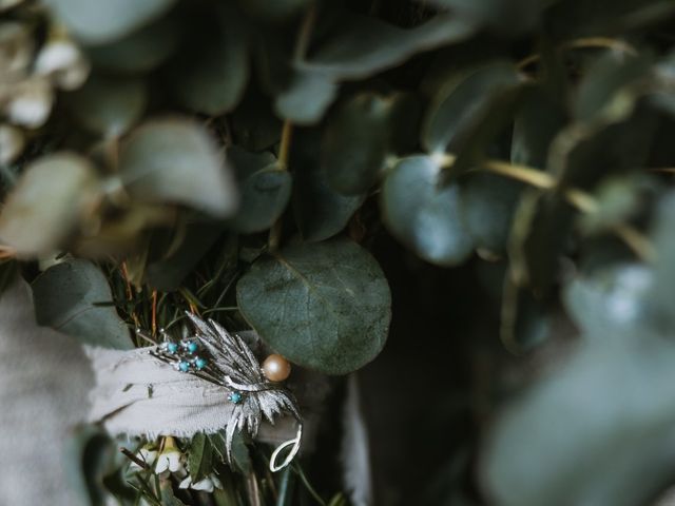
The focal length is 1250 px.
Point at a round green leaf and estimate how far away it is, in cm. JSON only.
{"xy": [319, 305], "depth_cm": 35.6}
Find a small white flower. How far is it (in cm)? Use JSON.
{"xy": [62, 63], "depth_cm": 29.4}
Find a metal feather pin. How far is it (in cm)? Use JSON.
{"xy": [236, 378], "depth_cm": 37.0}
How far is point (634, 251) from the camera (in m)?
0.283
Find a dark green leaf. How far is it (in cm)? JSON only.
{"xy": [382, 44], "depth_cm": 30.5}
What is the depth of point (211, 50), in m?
0.303
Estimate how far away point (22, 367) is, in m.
0.446
